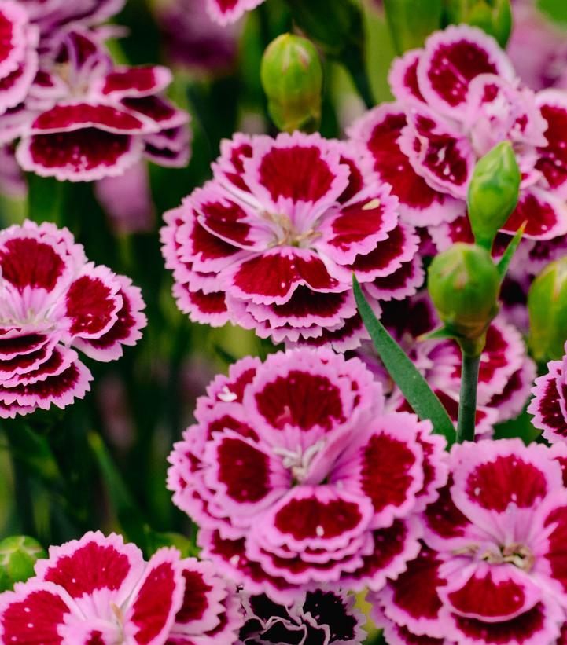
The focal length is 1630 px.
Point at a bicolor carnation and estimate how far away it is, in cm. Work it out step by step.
Position in the image: (304, 475)
Endpoints: (179, 442), (434, 499)
Span in the image = sqrt((434 - 179)**2 + (499 - 442)**2) = 261 px
True span ~ 3.8 cm
Distance from the camera = focal length * true span / span in the image = 1630 * 3.8 / 261 = 23.7 cm
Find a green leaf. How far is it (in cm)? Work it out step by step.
Position in the image: (405, 371)
Endpoints: (353, 276), (452, 443)
Span in the image = sqrt((452 - 353)**2 + (443 - 276)**2) = 194 px
True span ~ 3.0 cm
Distance from the camera = focal length * true span / span in the image = 1630 * 3.0 / 194 = 25.2 cm
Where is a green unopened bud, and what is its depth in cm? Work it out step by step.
Position in the image: (493, 192)
Endpoints: (481, 245), (505, 141)
Span in the image = sqrt((505 - 481)**2 + (245 - 141)**2) = 107 px
True span ~ 1.6 cm
Distance from the camera = focal length * true span / span in the image = 1630 * 1.6 / 107 = 24.4 cm
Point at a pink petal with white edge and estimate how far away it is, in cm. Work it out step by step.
Position in the image: (79, 155)
Endpoints: (16, 156), (141, 152)
Span in the image = sqrt((141 - 16)**2 + (156 - 152)**2) = 125 px
True span ~ 2.4 cm
Distance from the camera = focal length * true span / span in the image = 1630 * 2.4 / 125 = 31.3 cm
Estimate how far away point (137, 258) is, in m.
0.377
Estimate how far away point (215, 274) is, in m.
0.274
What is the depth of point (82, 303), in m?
0.274
